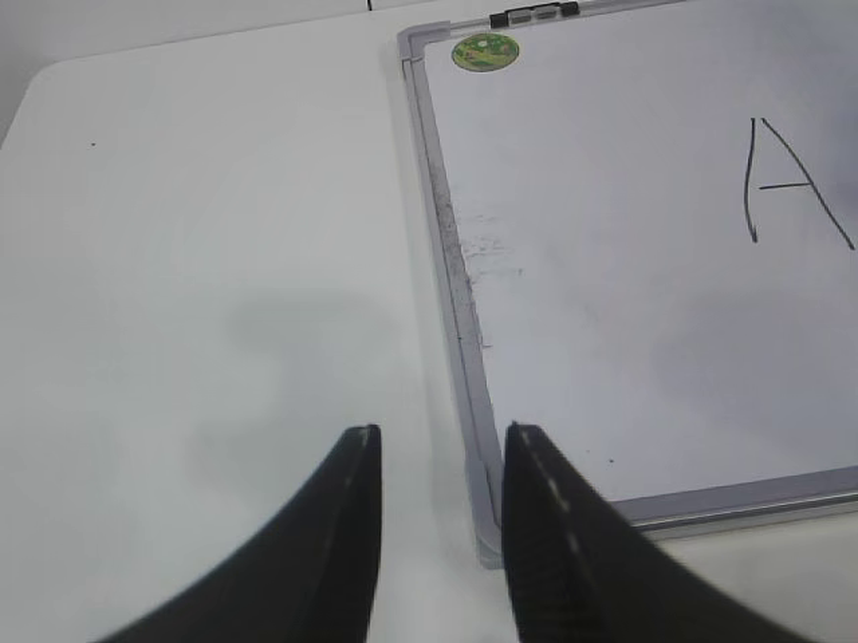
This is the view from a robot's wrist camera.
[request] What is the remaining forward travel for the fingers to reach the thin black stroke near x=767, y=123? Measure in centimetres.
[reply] 37.5 centimetres.
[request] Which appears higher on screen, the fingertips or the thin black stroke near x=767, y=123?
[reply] The thin black stroke near x=767, y=123.
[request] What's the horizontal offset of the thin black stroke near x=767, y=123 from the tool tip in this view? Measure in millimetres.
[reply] Right by 230 millimetres.
